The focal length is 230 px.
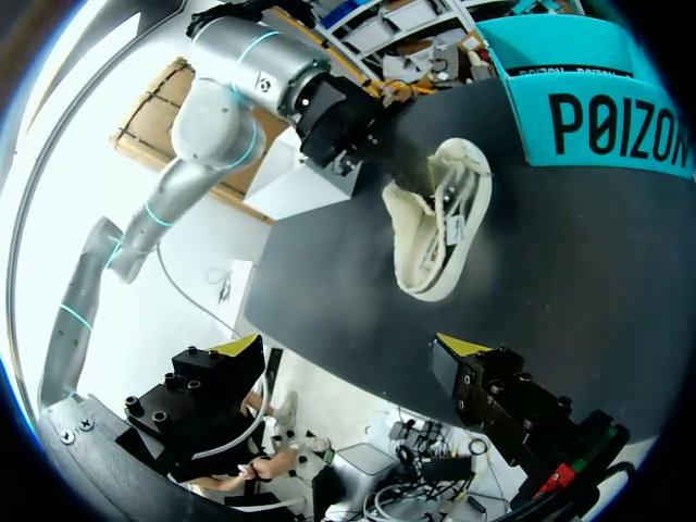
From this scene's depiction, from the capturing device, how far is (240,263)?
4.280 ft

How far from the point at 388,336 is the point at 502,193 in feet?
0.903

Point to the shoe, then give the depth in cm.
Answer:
[440, 223], 24.1 cm

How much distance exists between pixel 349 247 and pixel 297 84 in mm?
325

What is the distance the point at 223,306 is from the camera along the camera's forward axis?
1301mm

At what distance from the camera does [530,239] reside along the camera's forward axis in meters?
0.227

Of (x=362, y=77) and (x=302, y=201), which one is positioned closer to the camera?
(x=302, y=201)

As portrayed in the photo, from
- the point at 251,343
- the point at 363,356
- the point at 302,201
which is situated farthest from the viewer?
the point at 302,201

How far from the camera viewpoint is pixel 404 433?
0.729m

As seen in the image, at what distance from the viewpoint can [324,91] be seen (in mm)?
180

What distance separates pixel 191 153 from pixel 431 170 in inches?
11.19

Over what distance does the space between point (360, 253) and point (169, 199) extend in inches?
13.49

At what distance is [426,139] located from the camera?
16.49 inches

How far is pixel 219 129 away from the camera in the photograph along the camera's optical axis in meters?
0.204

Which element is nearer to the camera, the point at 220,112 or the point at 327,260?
the point at 220,112

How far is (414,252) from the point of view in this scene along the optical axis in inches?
12.07

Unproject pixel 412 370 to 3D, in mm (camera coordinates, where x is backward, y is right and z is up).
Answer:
(-280, 87, -153)

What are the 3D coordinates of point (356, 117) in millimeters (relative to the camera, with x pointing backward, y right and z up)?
(-179, 6, 126)
